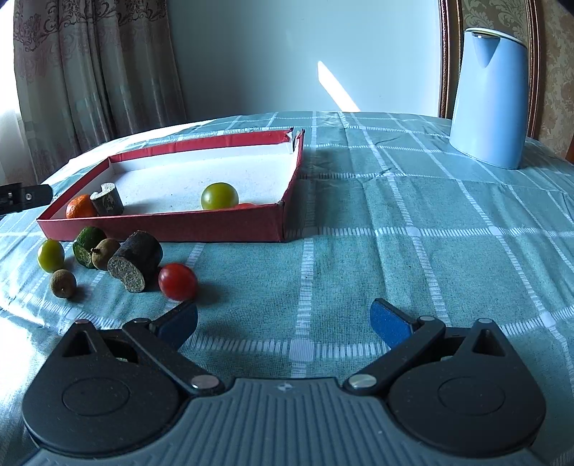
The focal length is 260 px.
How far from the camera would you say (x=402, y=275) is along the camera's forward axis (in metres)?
0.17

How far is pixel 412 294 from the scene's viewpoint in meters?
0.16

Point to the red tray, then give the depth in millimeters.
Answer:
(222,226), 204 millimeters

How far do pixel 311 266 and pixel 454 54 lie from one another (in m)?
0.94

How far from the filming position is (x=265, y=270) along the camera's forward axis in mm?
191

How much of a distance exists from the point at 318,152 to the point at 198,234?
0.729 feet

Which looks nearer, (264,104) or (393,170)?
(393,170)

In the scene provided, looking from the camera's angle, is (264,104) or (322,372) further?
(264,104)

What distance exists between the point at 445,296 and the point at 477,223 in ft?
0.36

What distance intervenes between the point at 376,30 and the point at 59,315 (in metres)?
1.15

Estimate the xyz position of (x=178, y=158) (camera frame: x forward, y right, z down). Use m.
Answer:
(0.363, -0.155, -0.118)

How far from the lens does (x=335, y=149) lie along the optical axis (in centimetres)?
36.4

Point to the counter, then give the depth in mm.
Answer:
(413,229), 210 mm

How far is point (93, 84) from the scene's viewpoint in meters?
0.71

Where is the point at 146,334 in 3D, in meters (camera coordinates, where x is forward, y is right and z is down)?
(0.077, -0.045, 0.032)

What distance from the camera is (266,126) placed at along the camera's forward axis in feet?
1.64

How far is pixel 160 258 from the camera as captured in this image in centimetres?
19.3

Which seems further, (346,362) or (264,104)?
(264,104)

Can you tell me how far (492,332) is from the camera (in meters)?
0.07
